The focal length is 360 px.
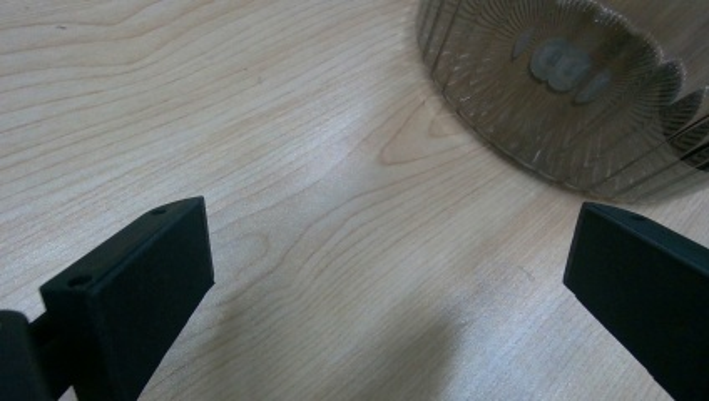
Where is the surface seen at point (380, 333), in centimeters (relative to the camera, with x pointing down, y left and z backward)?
(4.0, -0.8, -11.1)

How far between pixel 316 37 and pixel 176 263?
13.5 cm

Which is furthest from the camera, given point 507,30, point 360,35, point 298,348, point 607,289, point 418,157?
point 360,35

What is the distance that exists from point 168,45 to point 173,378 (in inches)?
5.13

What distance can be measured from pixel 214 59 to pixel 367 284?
0.114 meters

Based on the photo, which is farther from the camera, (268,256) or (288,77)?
(288,77)

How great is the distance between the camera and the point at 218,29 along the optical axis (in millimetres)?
163

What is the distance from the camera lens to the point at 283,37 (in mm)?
168

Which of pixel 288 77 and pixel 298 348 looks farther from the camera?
pixel 288 77

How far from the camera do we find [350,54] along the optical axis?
170 millimetres

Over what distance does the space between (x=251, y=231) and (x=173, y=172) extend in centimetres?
3.5

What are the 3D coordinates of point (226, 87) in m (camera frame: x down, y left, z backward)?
(-0.046, 0.052, -0.147)

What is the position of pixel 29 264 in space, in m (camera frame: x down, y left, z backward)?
(0.018, 0.093, -0.103)

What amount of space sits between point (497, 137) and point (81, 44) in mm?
175

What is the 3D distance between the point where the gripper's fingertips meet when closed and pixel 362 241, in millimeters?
15

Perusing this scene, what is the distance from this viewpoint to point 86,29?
0.490ft

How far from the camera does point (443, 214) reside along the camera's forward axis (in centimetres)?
13.6

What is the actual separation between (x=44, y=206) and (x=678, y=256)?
0.527 feet

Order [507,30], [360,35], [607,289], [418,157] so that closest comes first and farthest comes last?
[607,289] < [507,30] < [418,157] < [360,35]

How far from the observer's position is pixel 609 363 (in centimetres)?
11.9

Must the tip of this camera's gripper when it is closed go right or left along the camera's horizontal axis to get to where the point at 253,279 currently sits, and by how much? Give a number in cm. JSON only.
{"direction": "left", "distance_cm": 4.1}

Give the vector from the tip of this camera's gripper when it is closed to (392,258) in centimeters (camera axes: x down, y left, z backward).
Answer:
(1.2, -0.3, -1.0)

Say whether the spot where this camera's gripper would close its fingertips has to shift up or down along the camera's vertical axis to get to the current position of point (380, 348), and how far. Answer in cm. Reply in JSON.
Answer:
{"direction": "down", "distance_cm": 3.7}

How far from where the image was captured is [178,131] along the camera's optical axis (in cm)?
13.3

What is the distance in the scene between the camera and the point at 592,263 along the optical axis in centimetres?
8.2

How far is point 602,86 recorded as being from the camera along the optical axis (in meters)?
0.114
